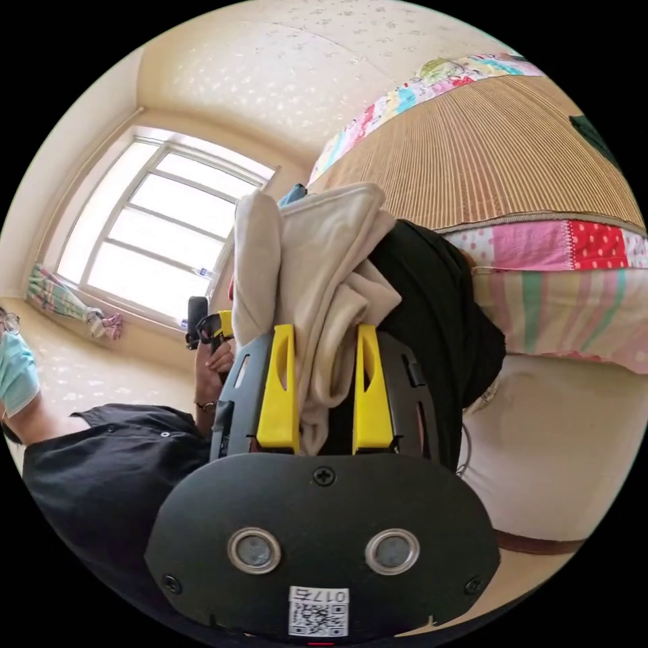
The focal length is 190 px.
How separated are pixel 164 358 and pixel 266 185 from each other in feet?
6.02

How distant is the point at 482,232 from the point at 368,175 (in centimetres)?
49.2

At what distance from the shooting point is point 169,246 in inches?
50.51

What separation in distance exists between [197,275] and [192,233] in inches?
17.19

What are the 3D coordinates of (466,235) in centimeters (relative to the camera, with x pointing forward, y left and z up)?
(20.4, -20.3, 13.7)

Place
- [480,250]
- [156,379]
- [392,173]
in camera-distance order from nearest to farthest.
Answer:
[480,250]
[392,173]
[156,379]

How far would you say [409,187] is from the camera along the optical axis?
322 mm

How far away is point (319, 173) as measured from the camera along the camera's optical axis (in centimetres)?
104.8

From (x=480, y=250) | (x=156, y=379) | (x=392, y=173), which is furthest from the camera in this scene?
(x=156, y=379)

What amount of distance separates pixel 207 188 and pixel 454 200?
86.19 inches

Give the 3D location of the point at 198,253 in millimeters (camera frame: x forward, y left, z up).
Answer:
(1432, 1171, 726)

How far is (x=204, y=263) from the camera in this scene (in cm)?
147.6

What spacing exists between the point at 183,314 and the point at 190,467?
1.65 m

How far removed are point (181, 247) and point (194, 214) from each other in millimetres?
352

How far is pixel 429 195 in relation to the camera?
0.892ft

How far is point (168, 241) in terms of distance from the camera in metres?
1.27

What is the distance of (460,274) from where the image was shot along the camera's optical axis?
0.18 meters

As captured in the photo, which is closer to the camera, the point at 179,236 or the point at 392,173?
the point at 392,173

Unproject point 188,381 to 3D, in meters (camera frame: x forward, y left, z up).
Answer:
(1.244, 1.081, -0.394)

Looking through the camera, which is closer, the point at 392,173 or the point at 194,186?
the point at 392,173

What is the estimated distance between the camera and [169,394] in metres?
0.92

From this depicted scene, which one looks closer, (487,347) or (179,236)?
(487,347)

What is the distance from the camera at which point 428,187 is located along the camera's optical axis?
27.6 centimetres
